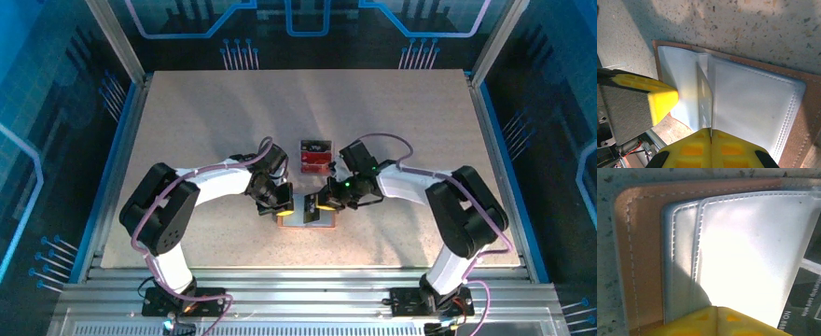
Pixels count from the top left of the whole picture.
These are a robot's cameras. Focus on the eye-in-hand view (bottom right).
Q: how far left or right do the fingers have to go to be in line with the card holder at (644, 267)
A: Roughly 2.2cm left.
